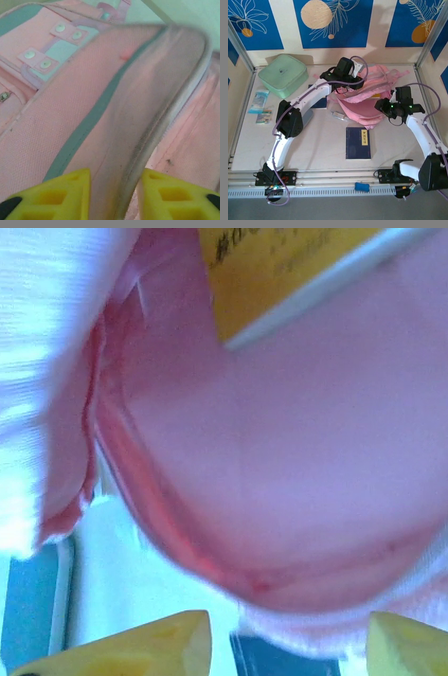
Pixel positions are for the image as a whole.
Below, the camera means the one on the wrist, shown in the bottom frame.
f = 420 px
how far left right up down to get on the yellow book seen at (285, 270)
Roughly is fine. left by 0 centimetres, up by 7 centimetres
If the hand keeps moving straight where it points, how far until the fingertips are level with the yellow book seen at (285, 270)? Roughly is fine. 18 centimetres
